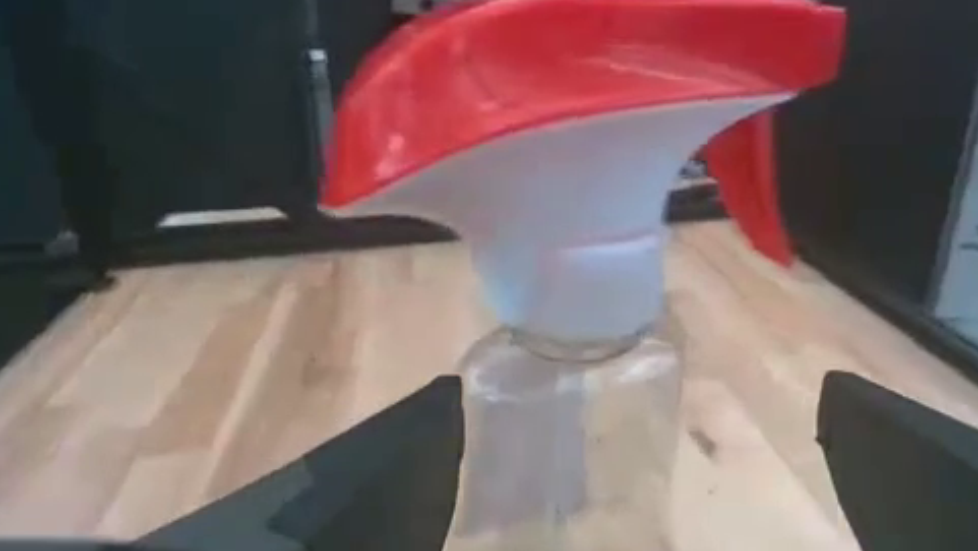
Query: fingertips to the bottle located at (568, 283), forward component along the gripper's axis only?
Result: Approx. 2.1 centimeters.
